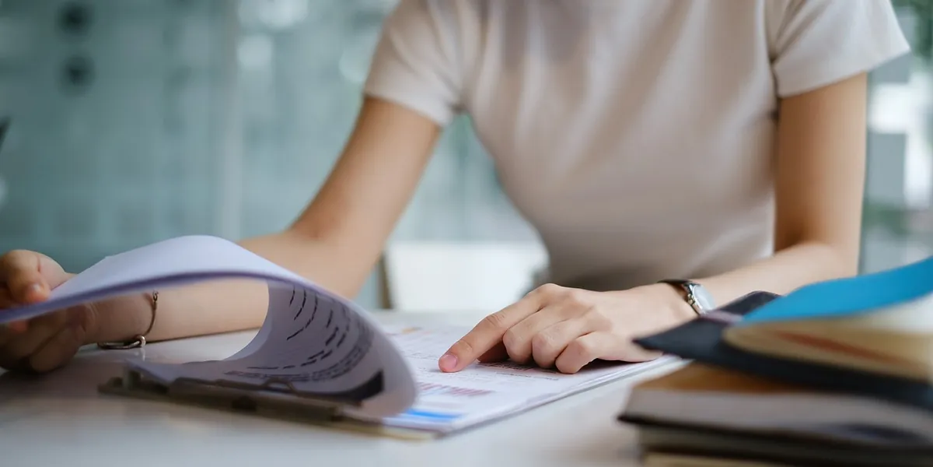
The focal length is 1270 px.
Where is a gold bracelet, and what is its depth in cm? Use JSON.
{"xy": [139, 337], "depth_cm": 97.7}
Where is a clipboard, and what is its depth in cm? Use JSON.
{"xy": [255, 401], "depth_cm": 74.8}
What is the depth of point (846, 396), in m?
0.609
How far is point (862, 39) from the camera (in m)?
1.149
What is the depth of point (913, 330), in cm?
60.9
